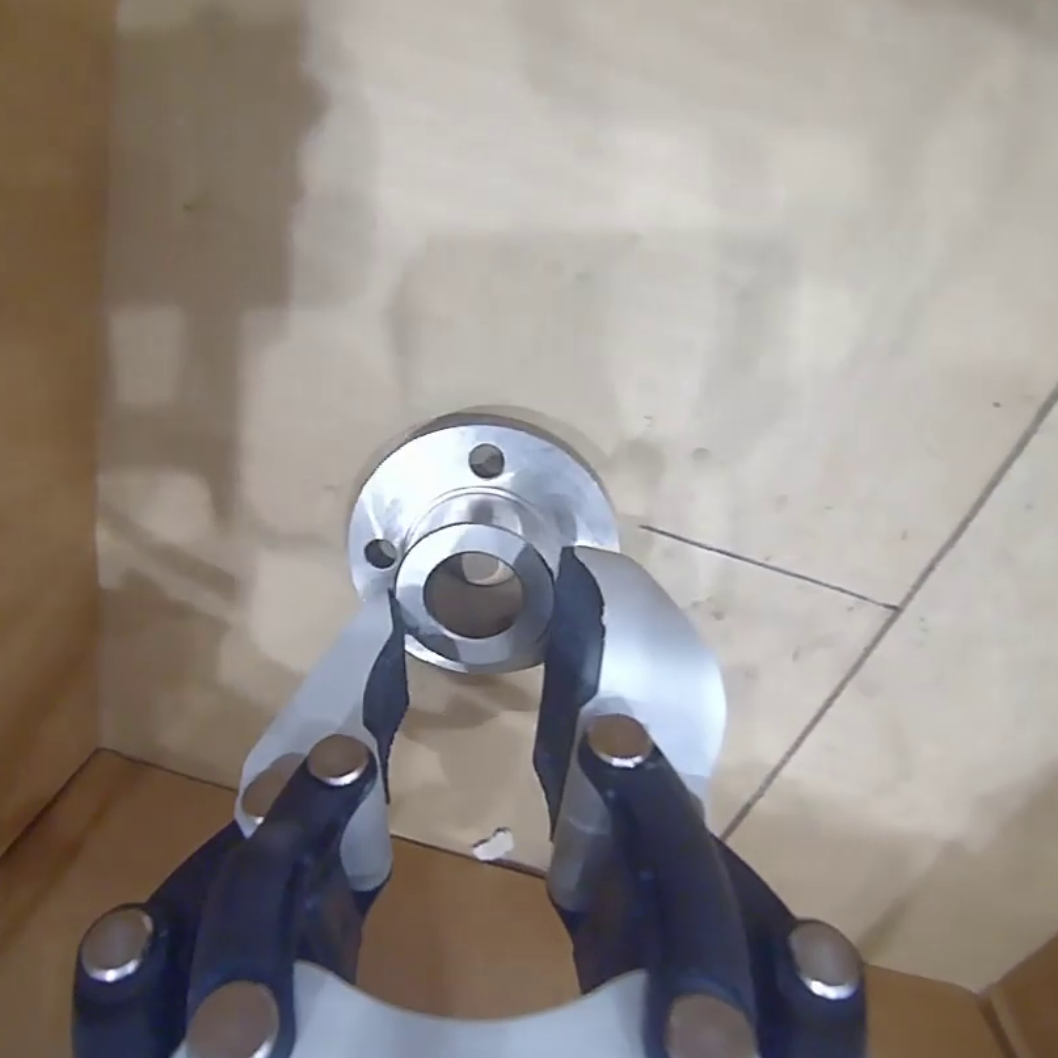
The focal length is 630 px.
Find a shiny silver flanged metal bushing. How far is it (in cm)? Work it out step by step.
Position in the image: (466, 515)
Opposite edges: (372, 471), (553, 592)
Apparent span = √((553 - 372)² + (592 - 471)²) = 218 px
Real span ≈ 4.5 cm
Distance = focal length × real span / apparent span = 630 × 4.5 / 218 = 13.0 cm
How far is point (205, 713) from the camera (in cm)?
16.7
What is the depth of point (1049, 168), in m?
0.095
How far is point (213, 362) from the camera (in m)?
0.125
